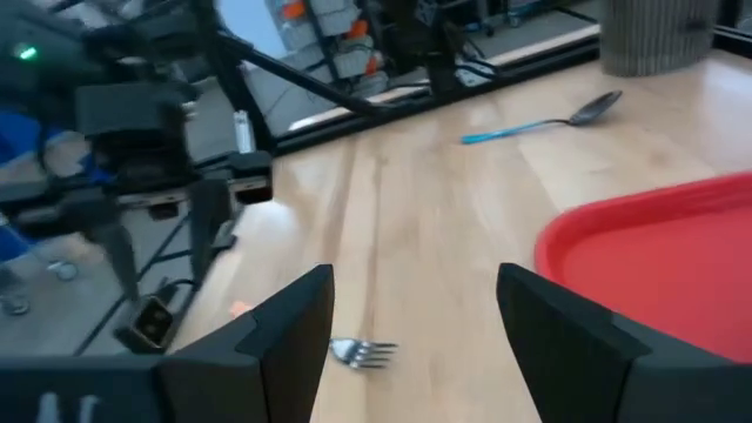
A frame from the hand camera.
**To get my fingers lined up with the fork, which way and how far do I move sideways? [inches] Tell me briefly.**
0.9 inches left.

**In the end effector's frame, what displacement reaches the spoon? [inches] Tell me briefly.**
9.5 inches right, 0.3 inches up and 14.3 inches forward, gripper frame.

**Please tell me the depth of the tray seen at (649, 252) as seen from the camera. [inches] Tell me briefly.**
Somewhere near 11.2 inches.

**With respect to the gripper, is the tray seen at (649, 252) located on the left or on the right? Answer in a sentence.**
I'm going with right.

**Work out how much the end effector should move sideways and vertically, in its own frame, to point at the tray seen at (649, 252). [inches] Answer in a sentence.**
To center the tray seen at (649, 252) on the tool axis, the gripper moves 7.7 inches right and 2.9 inches down.

